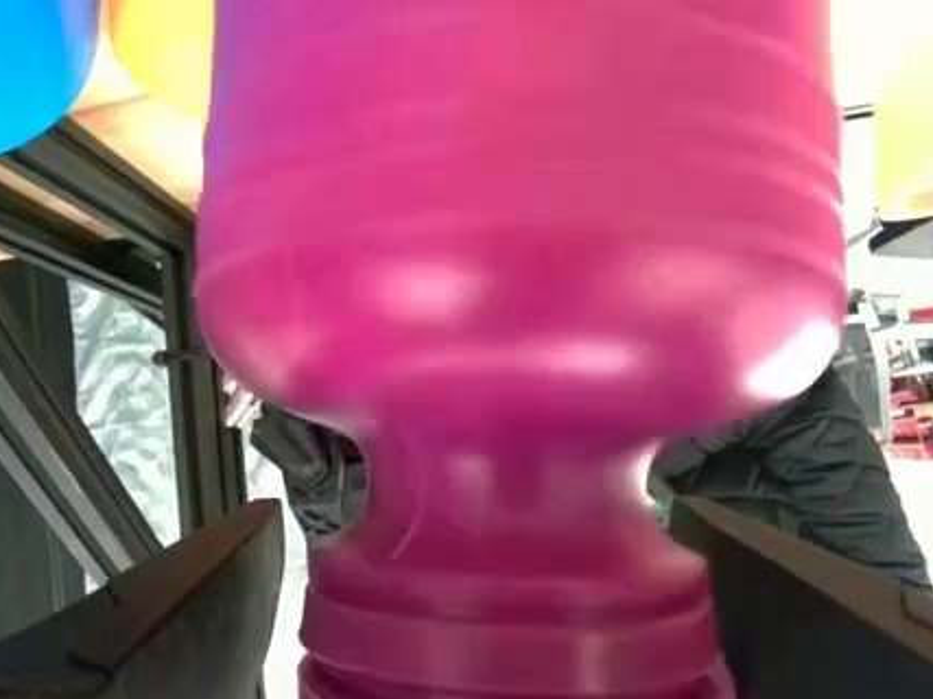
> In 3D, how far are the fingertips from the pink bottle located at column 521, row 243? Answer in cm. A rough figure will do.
about 6 cm
